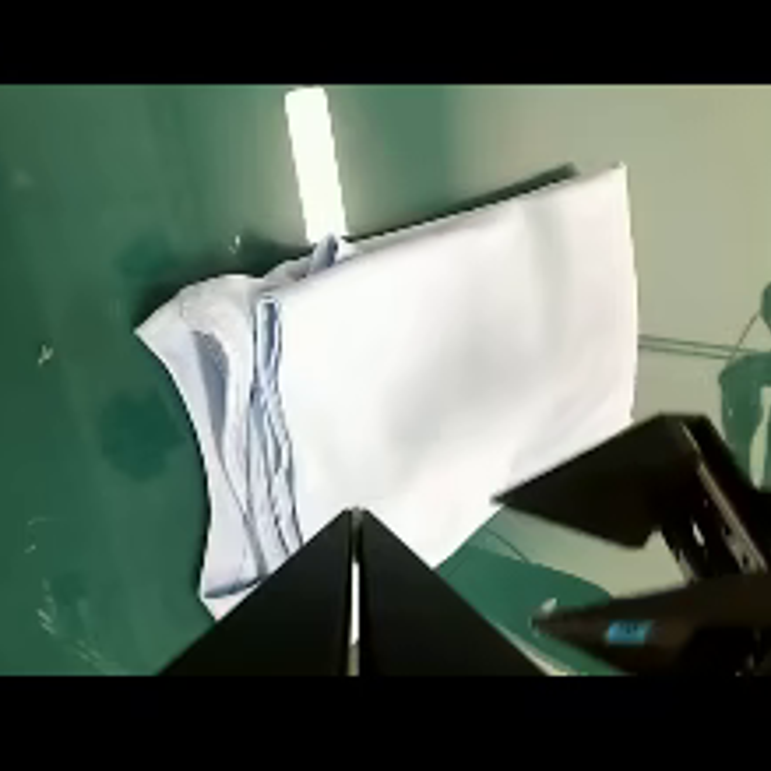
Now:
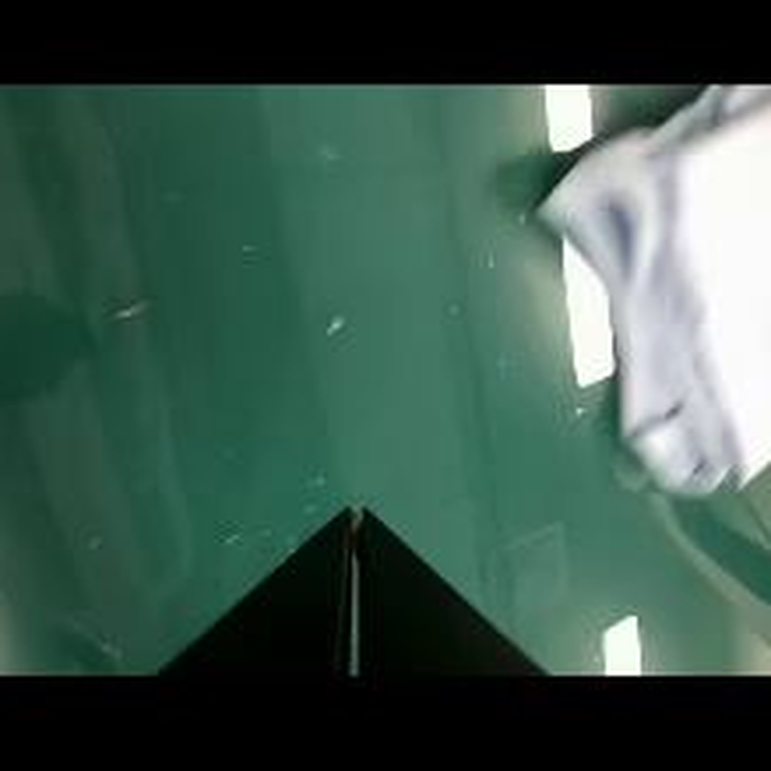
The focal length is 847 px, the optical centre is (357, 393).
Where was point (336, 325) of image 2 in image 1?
[51, 350]
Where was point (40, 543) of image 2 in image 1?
out of view
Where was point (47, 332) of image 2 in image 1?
out of view
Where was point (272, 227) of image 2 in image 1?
out of view
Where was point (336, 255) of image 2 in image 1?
[46, 278]
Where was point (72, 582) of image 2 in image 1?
out of view
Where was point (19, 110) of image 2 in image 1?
out of view
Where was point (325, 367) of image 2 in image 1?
[43, 395]
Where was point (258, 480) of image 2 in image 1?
out of view
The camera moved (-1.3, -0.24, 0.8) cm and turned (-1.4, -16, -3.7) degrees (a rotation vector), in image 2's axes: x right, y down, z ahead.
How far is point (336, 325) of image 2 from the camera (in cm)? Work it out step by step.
Match in image 1: (51, 350)
Lens distortion: small
Corrected for the turn = (51, 350) rotated by (1.4, 16, 3.7) degrees = (303, 321)
Shift in x = 303 - 336 = -33 px
Pixels from centre = 303 - 357 = -54 px
Depth = (focal length * move right - pixels from centre * move ahead) / shift = (847 * (-1.3) - (-54) * 0.8) / (-33) = (-1101.1 - (-43.2)) / (-33) = -1057.9 / (-33) = 32.1 cm
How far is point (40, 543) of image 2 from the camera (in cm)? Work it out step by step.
Match in image 1: out of view, so can't triangulate
Estimated depth ~ 29.8 cm
